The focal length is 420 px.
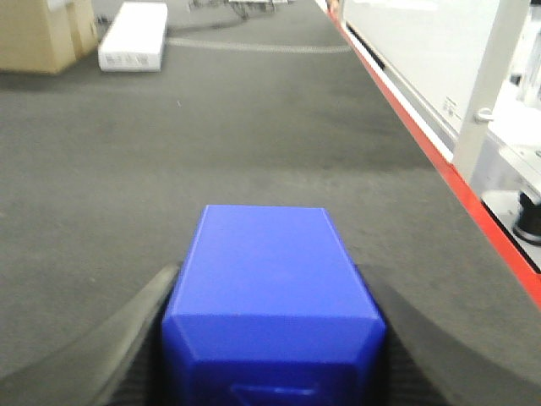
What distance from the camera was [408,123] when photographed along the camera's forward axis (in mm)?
840

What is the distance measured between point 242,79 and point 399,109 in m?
0.378

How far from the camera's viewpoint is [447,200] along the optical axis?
605 millimetres

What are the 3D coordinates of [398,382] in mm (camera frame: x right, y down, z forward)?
(25, 37, 82)

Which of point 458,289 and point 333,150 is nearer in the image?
point 458,289

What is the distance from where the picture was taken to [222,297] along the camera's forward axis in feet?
0.306

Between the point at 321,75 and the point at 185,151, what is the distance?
1.699 feet

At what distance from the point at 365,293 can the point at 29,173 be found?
633mm

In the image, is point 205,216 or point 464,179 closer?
point 205,216

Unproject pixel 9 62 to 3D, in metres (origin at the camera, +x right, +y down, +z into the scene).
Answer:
(-0.589, -0.288, 0.953)

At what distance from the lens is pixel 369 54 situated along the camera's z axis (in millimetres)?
1308

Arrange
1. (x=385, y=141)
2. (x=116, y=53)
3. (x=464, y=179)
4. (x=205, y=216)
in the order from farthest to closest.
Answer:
(x=116, y=53) > (x=385, y=141) > (x=464, y=179) > (x=205, y=216)

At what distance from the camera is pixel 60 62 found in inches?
38.30

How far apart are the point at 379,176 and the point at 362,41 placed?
2.940 ft

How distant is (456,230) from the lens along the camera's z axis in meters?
0.546

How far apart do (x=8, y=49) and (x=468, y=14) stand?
93.7 cm

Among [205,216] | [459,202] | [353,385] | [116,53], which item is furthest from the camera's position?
[116,53]

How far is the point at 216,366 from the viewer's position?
0.281ft

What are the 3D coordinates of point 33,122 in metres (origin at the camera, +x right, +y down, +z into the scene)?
(-0.424, -0.120, 0.755)

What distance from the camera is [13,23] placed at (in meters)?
0.905

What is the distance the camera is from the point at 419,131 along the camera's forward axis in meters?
0.812

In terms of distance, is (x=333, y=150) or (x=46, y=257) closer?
(x=46, y=257)

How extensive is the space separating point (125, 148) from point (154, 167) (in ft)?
0.277
